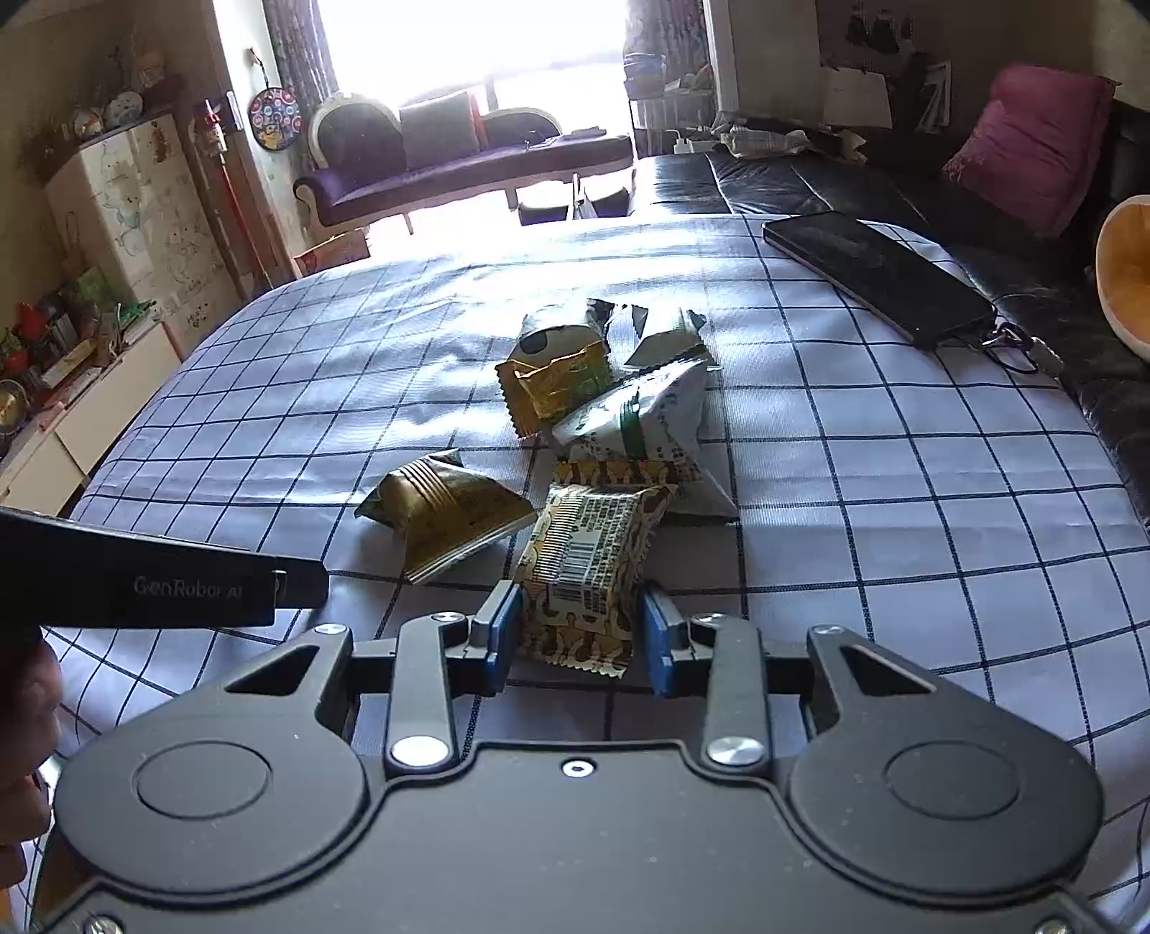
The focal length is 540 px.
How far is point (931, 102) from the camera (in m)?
1.372
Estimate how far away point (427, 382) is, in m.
0.273
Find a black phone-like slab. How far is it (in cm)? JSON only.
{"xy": [876, 273], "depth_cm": 26.8}
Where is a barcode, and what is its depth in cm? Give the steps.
Pixel: (586, 567)
Edge pixels: (565, 600), (580, 541)
Span in pixels = sqrt((580 - 565)^2 + (600 - 541)^2) = 61 px
Real span: about 1.5 cm
Depth = focal length * real span / span in pixels = 540 * 1.5 / 61 = 13.3 cm
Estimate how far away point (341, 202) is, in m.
2.118
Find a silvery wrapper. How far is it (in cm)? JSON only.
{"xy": [664, 337], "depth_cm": 21.7}
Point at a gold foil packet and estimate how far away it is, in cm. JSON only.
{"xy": [553, 378], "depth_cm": 20.6}
